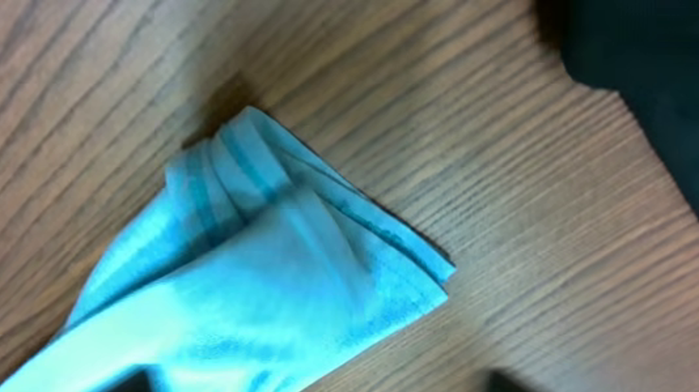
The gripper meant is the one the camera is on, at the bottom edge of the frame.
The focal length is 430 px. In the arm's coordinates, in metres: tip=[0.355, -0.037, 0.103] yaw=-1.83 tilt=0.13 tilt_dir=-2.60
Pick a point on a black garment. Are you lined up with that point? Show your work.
Black garment: pixel (652, 50)
Going straight down, the gripper lands at: (298, 214)
Gap right in the image ≈ 0.117 m
Gap up in the image ≈ 0.061 m
Image right, in the arm's axes = (cos(yaw), sin(yaw)) = (cos(-1.83), sin(-1.83)) = (-0.256, -0.967)
Image up, in the arm's axes = (-sin(yaw), cos(yaw)) = (0.967, -0.256)
Move = gap right * image right + gap up * image up = 0.117 * (-0.256, -0.967) + 0.061 * (0.967, -0.256) = (0.029, -0.129) m
New position = tip + move = (0.355, -0.037) + (0.029, -0.129) = (0.384, -0.166) m
Distance to move = sqrt(0.029^2 + (-0.129)^2) = 0.132 m
Lined up (within 0.02 m)? 0.132 >= 0.02, so no
